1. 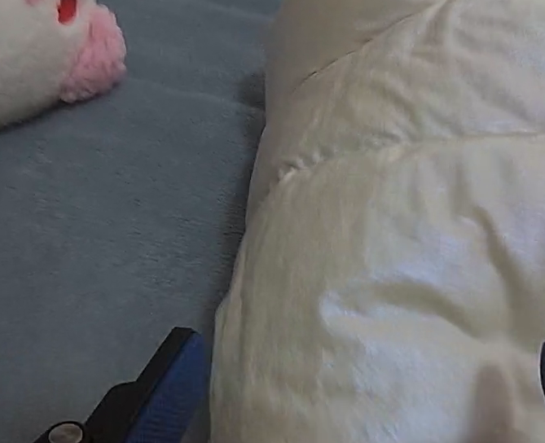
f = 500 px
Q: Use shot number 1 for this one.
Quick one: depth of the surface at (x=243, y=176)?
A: about 0.339 metres
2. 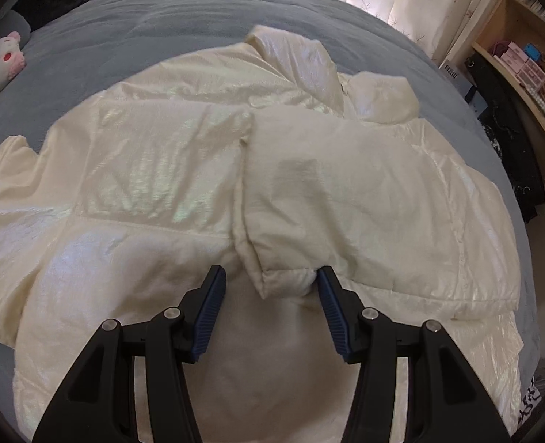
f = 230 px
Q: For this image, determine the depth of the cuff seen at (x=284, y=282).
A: about 0.110 metres
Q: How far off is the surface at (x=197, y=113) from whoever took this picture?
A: about 0.139 metres
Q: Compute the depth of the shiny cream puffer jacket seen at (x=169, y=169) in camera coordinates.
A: about 0.123 metres
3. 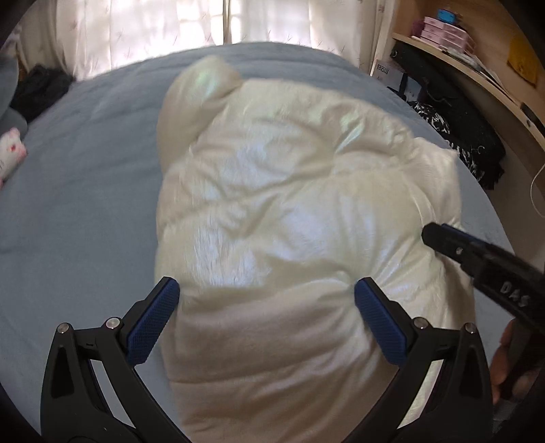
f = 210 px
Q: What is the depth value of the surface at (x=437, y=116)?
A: about 0.801 metres
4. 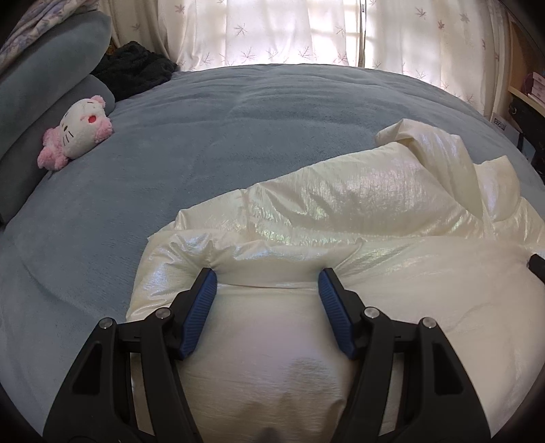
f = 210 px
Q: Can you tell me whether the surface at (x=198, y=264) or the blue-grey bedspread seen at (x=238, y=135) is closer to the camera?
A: the surface at (x=198, y=264)
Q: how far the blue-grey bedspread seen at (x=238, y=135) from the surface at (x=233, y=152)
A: about 0.046 metres
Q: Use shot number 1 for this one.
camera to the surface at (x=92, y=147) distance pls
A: about 0.338 metres
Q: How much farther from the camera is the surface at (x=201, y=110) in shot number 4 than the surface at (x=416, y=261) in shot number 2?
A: 0.243 metres
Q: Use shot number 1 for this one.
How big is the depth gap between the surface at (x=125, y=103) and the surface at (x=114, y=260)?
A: about 0.090 metres
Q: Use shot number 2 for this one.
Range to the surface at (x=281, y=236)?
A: about 0.114 metres
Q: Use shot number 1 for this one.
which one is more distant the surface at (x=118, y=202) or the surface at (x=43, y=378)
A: the surface at (x=118, y=202)
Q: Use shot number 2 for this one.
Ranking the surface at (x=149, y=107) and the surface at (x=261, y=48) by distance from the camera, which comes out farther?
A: the surface at (x=261, y=48)
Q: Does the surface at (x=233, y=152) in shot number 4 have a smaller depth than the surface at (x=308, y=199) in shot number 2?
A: no
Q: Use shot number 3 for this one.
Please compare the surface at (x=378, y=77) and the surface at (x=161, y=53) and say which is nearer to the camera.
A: the surface at (x=161, y=53)
